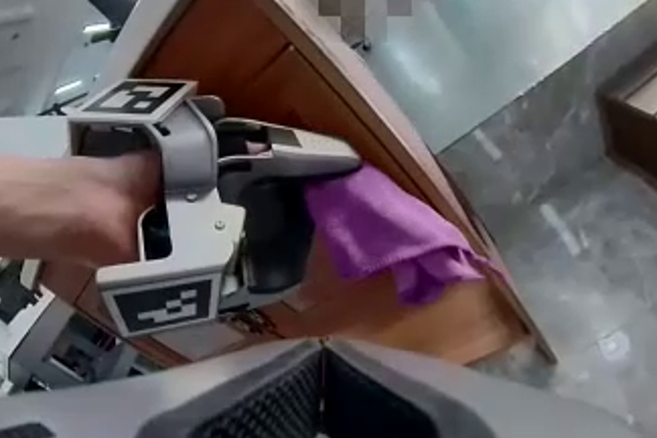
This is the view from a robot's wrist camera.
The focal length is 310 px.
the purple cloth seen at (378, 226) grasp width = 65 mm
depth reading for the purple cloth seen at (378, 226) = 207 mm
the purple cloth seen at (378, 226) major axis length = 122 mm
